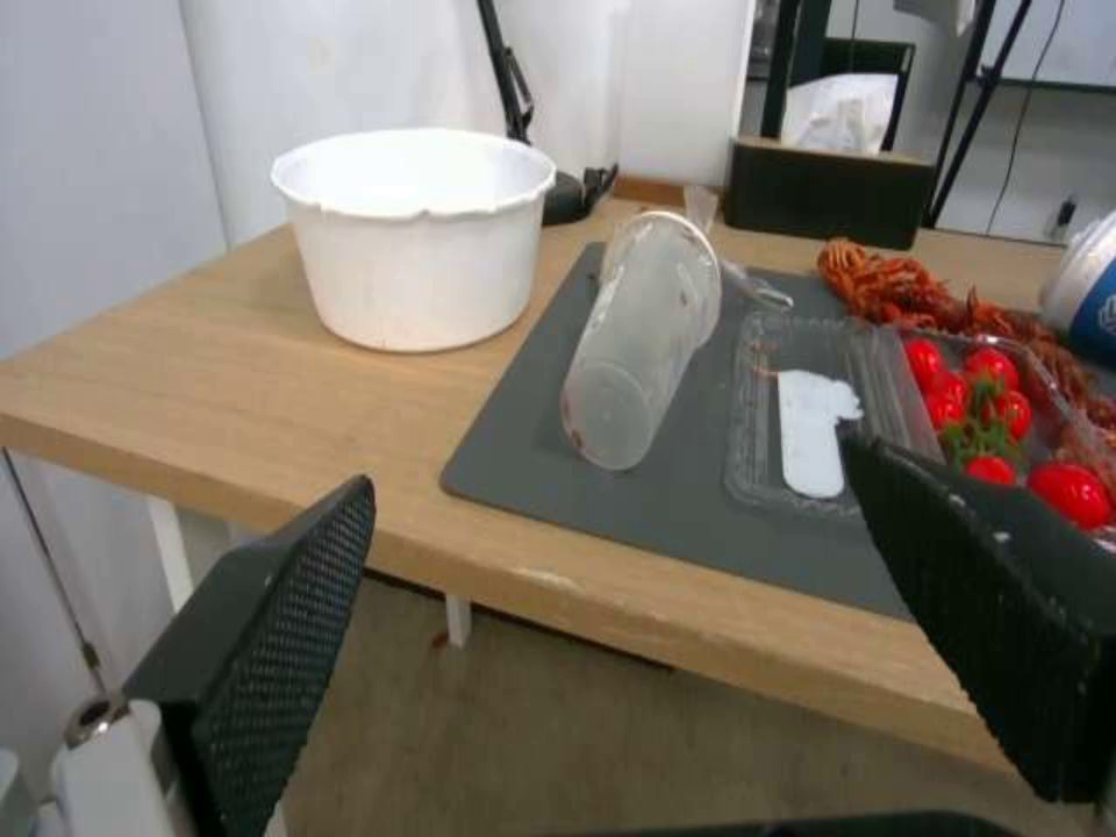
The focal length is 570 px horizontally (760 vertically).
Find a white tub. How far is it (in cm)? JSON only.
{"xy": [416, 222], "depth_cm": 37.8}
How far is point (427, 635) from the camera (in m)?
1.24
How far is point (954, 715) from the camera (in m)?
0.23
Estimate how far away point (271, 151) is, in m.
0.99
